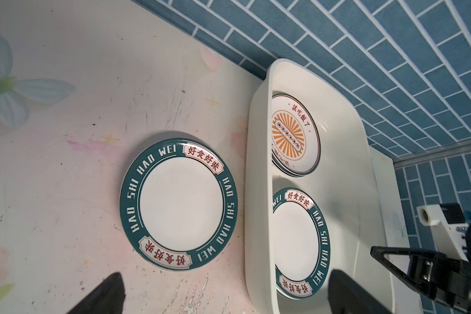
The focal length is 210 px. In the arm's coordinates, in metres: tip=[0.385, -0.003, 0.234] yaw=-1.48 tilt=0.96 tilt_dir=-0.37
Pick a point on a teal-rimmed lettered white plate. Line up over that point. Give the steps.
Teal-rimmed lettered white plate: at (178, 197)
Spot straight below the gripper: (131, 257)
Error right in the image ≈ 0.055 m
Error up in the image ≈ 0.076 m
Image right, in the arm's axes = (cos(yaw), sin(yaw)) = (cos(-1.48), sin(-1.48)) = (0.091, -0.996)
Image up, in the arm's axes = (-sin(yaw), cos(yaw)) = (0.996, 0.091)
Move = error right × image right + error up × image up = 0.055 × (0.091, -0.996) + 0.076 × (0.996, 0.091) = (0.081, -0.048) m
Goal = tip + move = (0.385, -0.003) + (0.081, -0.048) = (0.466, -0.051) m
Length of the move = √(0.081² + (-0.048)²) = 0.094 m
Lined up before moving (within 0.02 m)? 0.094 ≥ 0.02, so no
